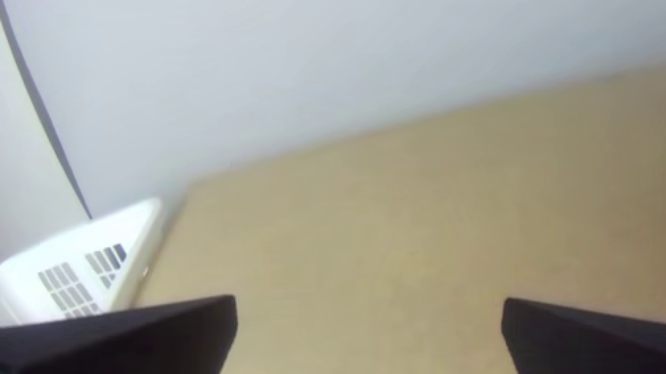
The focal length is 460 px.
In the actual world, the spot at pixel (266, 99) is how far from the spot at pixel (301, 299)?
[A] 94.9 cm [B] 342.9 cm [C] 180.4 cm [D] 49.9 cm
[D] 49.9 cm
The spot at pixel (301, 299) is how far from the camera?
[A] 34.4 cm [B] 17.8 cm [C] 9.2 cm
[A] 34.4 cm
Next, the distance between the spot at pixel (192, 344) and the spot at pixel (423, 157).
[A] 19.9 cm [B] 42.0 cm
[B] 42.0 cm
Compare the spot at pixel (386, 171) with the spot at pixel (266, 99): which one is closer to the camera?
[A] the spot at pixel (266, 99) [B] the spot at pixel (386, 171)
[B] the spot at pixel (386, 171)
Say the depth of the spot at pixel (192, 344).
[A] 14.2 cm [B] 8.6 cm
[B] 8.6 cm
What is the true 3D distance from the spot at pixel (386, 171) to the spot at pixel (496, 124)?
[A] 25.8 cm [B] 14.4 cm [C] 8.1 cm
[B] 14.4 cm
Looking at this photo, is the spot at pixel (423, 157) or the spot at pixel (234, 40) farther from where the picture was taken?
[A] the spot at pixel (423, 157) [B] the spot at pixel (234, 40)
[B] the spot at pixel (234, 40)
